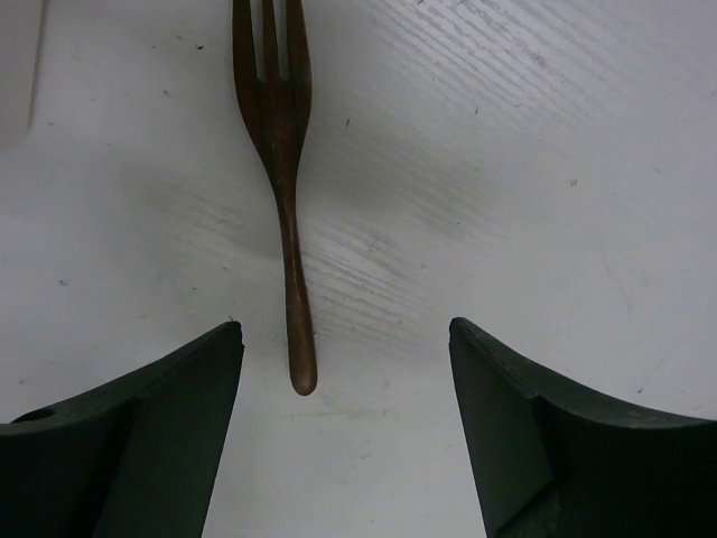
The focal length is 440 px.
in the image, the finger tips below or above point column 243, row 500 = above
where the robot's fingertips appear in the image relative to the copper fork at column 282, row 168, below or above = below
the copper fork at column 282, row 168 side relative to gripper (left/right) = left
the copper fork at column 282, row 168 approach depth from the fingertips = 4.6 centimeters
